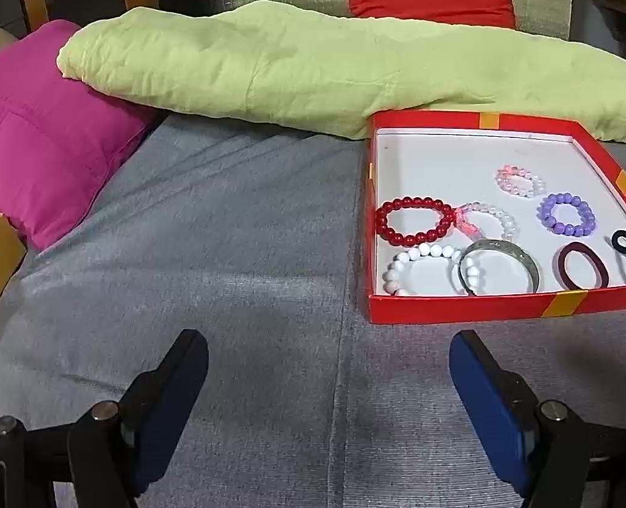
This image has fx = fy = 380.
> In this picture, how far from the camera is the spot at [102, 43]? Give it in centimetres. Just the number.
35.6
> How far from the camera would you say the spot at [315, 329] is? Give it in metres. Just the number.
0.246
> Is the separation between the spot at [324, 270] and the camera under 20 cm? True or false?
false
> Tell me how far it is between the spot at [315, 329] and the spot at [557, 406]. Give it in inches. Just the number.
7.3
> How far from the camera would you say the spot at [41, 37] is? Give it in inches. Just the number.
17.0
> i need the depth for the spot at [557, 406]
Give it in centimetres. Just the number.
7.0
